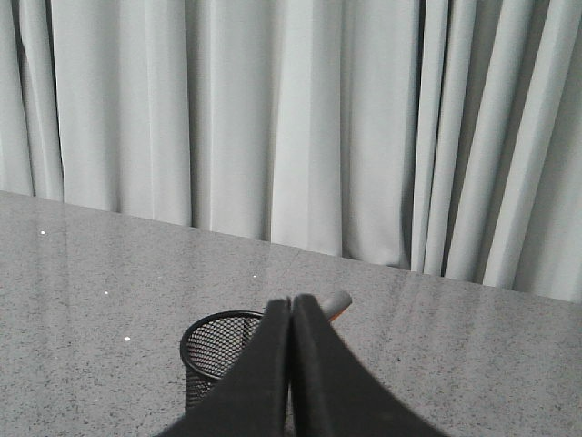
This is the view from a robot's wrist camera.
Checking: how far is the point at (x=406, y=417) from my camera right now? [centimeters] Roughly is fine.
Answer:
approx. 6cm
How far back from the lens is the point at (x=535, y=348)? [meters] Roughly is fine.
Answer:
approx. 0.54m
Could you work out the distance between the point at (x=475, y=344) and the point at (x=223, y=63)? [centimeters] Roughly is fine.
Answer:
approx. 55cm
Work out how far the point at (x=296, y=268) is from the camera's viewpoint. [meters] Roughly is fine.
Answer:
approx. 0.70m
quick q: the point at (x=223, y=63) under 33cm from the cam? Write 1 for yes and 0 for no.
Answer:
0
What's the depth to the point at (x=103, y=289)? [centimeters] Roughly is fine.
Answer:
approx. 58cm
